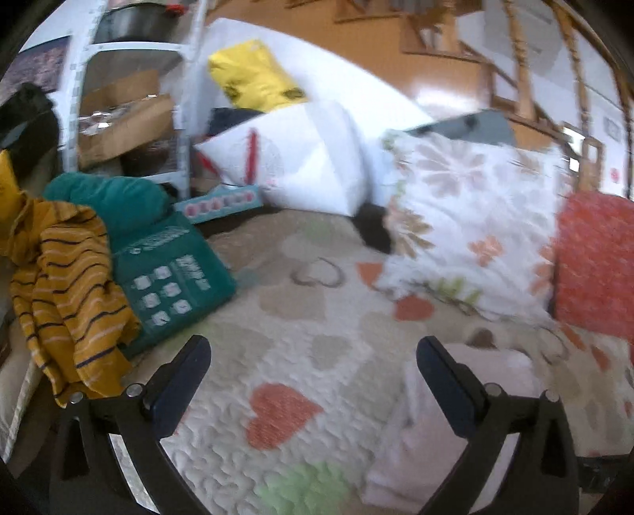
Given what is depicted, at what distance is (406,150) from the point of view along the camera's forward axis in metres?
0.510

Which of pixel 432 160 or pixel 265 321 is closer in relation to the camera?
pixel 265 321

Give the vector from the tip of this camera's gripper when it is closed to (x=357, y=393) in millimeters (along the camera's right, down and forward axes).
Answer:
(56, 129, 147)

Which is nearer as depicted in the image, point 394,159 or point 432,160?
point 432,160

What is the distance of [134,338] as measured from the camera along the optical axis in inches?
10.30

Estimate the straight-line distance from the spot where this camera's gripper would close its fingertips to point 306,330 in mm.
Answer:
248

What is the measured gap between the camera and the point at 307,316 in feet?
1.295

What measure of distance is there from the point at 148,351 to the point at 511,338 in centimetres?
62.6

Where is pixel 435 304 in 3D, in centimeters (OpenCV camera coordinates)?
(24.3, 7.7, 43.9)

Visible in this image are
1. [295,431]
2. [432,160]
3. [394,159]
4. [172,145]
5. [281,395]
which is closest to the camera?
[295,431]

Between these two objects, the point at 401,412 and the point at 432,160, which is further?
the point at 432,160

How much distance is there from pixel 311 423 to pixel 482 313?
39.5 cm

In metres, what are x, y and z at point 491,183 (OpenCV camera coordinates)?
(0.370, -0.172, 0.387)

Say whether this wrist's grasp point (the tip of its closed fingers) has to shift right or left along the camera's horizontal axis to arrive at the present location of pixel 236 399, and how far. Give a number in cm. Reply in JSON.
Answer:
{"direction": "left", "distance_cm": 9.3}

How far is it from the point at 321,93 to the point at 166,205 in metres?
0.614

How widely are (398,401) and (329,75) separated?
2.961 ft

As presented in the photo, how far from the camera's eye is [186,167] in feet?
2.111

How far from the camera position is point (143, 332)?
27.8 centimetres

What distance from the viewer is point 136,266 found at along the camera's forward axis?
0.322m

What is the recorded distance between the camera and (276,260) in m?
0.535

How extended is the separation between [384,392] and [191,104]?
2.802 feet

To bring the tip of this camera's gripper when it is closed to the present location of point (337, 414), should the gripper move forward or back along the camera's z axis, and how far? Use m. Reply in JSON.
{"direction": "forward", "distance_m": 0.118}

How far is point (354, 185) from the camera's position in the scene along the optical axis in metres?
0.642

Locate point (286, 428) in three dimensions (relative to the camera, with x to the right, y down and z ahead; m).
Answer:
(-0.030, 0.181, 0.226)

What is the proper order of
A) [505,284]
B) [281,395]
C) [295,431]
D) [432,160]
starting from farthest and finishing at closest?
[432,160] → [505,284] → [281,395] → [295,431]

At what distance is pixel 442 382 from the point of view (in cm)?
7.8

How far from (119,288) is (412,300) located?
0.512 m
